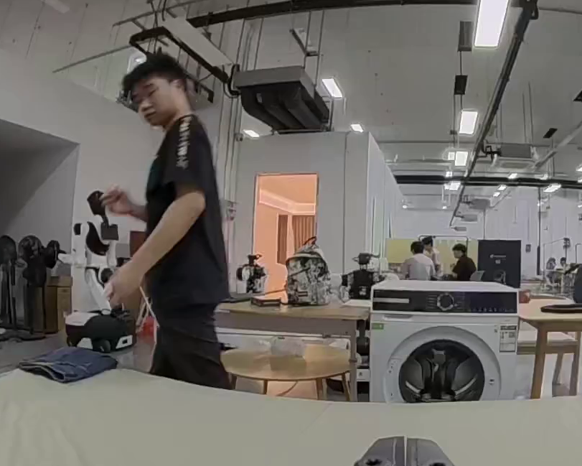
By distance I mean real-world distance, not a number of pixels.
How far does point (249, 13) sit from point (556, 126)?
7309 millimetres

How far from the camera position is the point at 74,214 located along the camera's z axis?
500.4 cm

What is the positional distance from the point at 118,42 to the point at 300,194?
4.250 meters

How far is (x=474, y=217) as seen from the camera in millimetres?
7972

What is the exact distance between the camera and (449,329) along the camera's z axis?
1.451 metres

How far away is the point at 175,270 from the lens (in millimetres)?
1399

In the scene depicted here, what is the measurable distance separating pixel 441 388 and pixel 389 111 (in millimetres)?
8437

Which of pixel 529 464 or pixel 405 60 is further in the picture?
pixel 405 60

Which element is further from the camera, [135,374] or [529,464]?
[135,374]

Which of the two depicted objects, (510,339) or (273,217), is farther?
(273,217)

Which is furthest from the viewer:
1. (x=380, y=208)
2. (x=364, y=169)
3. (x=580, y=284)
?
(x=380, y=208)

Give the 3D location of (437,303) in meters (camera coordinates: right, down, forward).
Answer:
(0.556, 0.270, 1.476)

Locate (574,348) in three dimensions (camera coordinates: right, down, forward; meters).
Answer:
(1.782, 0.741, 2.087)

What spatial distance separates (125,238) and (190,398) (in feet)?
16.858

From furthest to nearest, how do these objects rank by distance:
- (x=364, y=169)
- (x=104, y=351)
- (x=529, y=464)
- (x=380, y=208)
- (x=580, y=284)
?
(x=380, y=208) > (x=364, y=169) > (x=104, y=351) > (x=580, y=284) > (x=529, y=464)

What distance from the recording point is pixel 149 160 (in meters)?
6.332

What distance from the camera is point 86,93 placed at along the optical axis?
201.01 inches

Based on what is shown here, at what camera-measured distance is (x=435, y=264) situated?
6.083 meters

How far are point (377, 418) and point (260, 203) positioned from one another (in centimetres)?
648.0

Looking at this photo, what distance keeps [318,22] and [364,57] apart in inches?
56.59

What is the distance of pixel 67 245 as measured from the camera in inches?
194.98

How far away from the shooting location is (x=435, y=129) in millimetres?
8691

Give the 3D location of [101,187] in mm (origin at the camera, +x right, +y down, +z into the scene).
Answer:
(-2680, -644, 5437)
